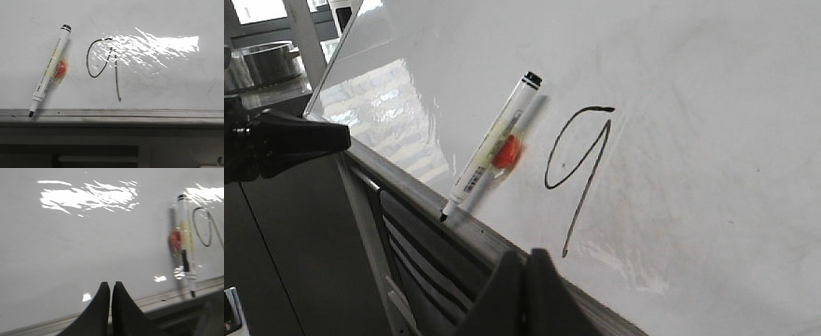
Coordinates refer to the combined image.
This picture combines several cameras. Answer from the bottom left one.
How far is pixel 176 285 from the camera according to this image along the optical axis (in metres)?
0.234

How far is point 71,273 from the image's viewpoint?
19.4cm

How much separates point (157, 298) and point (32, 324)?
143 mm

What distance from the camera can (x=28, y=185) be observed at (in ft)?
0.647

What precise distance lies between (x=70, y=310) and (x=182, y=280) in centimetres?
15.2

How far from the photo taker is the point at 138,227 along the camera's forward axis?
0.236m

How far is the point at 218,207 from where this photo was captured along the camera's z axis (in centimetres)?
30.3

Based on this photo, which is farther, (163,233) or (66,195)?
(163,233)

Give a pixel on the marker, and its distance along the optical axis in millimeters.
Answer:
(185,238), 227 millimeters

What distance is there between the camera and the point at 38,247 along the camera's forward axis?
0.188 meters

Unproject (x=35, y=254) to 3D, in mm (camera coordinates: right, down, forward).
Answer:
(-82, 10, 186)

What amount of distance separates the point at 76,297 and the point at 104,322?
0.129 metres

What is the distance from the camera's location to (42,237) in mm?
192

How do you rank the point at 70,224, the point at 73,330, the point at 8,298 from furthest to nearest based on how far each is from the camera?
the point at 70,224
the point at 8,298
the point at 73,330

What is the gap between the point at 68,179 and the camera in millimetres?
215

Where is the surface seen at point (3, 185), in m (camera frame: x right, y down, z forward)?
(-0.118, -0.065, 0.188)

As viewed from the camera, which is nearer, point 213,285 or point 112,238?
point 112,238

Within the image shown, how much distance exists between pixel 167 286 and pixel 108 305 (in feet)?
0.532
